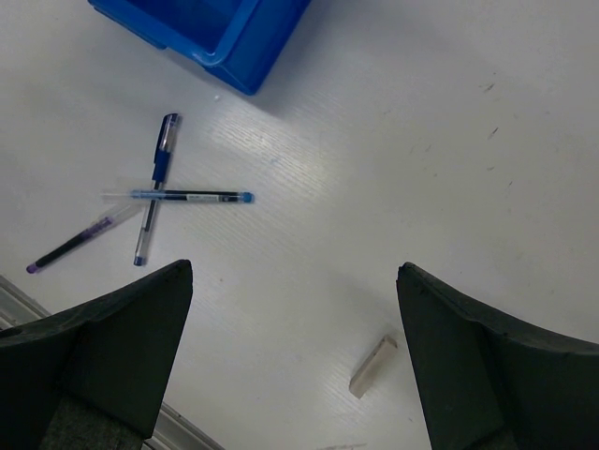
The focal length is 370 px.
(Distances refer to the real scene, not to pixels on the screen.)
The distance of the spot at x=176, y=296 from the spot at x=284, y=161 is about 21.4cm.
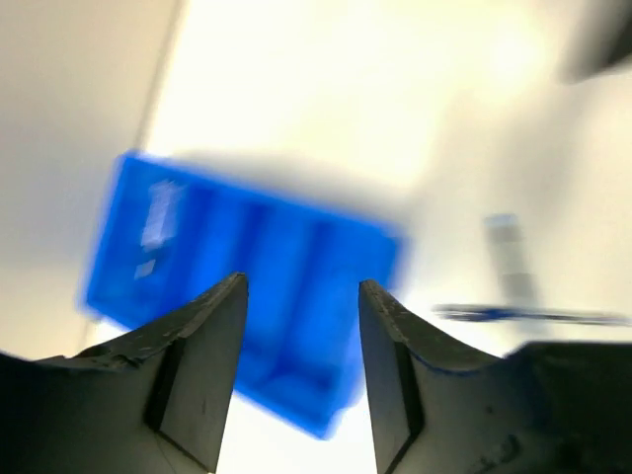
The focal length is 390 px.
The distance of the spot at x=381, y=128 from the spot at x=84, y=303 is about 39.9cm.
